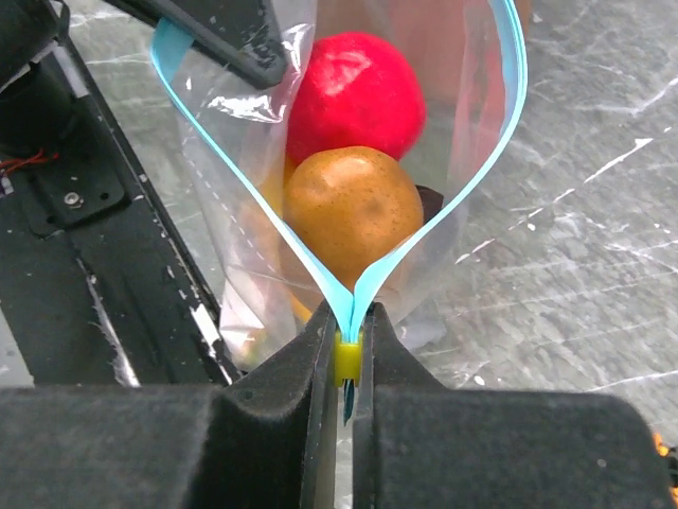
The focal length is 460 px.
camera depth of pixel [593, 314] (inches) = 14
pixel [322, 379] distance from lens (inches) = 3
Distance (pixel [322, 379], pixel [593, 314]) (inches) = 14
